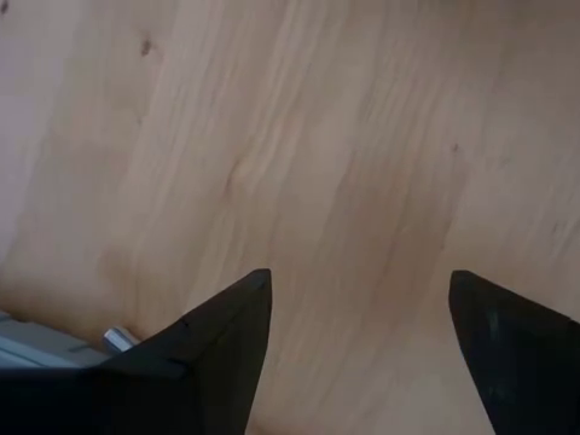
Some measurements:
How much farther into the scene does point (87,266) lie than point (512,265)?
Something like 1.6 inches.
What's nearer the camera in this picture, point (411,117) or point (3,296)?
I'd say point (411,117).
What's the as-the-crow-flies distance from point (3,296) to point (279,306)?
approx 5.0 inches
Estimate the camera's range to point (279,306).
Maybe 6.0 inches.
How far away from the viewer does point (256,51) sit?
About 6.1 inches.
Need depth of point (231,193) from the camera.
Around 6.2 inches.
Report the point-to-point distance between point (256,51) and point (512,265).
They're about 5.0 inches apart.
